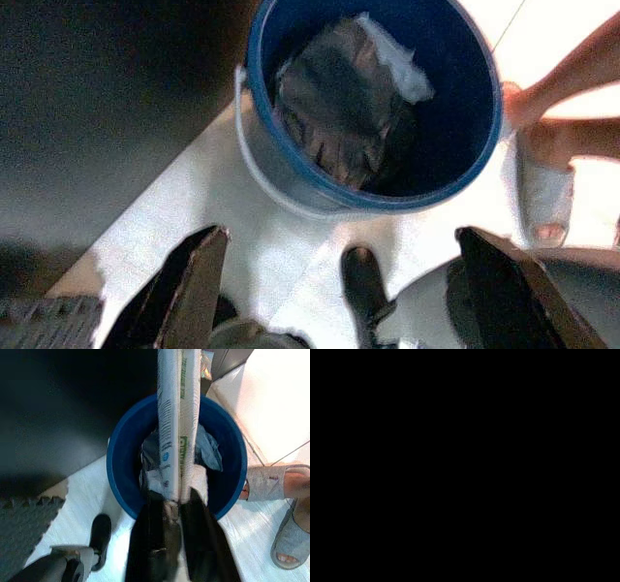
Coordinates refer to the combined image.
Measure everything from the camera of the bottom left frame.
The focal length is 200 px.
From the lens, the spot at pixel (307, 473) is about 62 cm away.
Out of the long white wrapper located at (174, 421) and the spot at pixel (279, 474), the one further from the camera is the spot at pixel (279, 474).
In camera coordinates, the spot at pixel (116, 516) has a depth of 69 cm.
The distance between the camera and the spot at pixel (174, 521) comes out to 8 cm.
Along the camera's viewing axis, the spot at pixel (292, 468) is 65 cm out.
